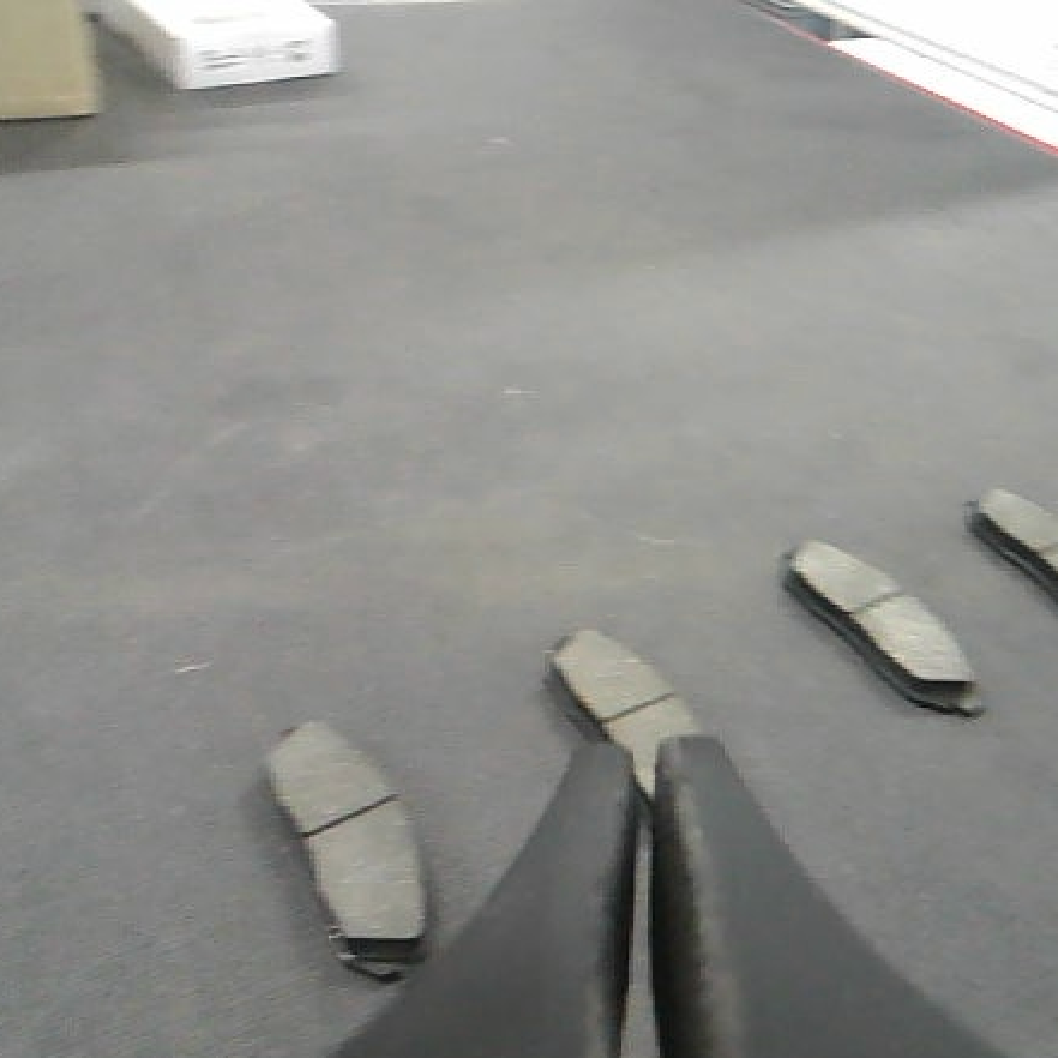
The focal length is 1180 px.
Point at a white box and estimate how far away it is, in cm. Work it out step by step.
Pixel: (202, 41)
Edges: (135, 44), (337, 44)
Span in the image = 337 - 135 = 202 px
Actual span ≈ 18.9 cm
Depth = focal length × actual span / span in the image = 1180 × 18.9 / 202 = 110.4 cm
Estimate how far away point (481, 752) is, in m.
0.443
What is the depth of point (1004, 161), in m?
1.038
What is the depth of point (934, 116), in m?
1.132
